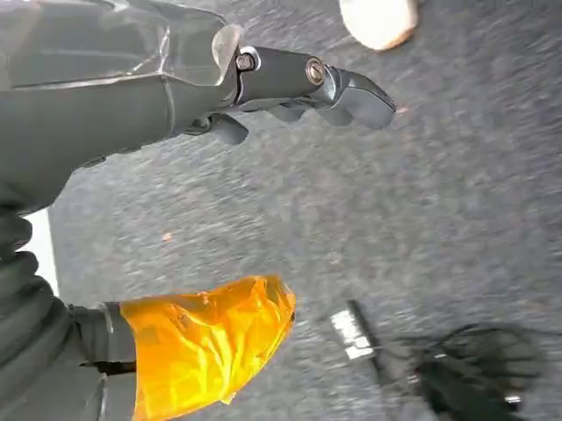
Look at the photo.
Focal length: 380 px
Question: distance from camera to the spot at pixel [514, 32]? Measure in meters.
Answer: 0.589m

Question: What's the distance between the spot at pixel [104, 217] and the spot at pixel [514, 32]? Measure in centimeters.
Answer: 106.1cm

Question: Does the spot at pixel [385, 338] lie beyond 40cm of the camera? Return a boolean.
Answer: true

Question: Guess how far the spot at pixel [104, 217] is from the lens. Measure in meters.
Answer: 1.094m

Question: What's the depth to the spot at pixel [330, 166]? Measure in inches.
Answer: 29.4in

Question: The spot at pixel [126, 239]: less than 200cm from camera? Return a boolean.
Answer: true

